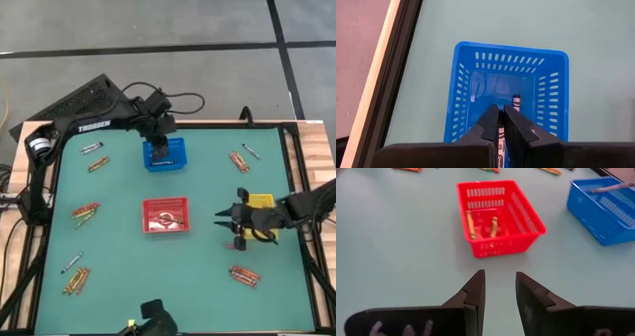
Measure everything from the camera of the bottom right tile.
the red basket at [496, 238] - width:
114 mm
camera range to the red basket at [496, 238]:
199 mm
